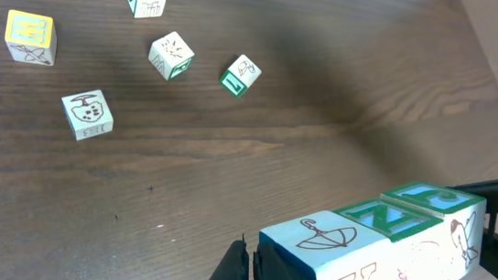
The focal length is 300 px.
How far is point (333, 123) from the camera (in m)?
0.405
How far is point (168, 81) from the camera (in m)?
0.312
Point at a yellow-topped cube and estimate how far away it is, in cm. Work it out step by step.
Pixel: (28, 37)
Opposite edges: (27, 62), (34, 14)
Apparent size = √((34 − 27)² + (62 − 14)²) = 49 px
Physical size ≈ 4.0 cm
Depth = focal length × physical size ÷ apparent size = 300 × 4.0 ÷ 49 = 24.5 cm
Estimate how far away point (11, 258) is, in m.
0.217
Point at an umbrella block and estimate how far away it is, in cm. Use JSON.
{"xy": [319, 238], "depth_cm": 9.0}
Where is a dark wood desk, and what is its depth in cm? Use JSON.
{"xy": [232, 169], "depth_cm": 31.8}
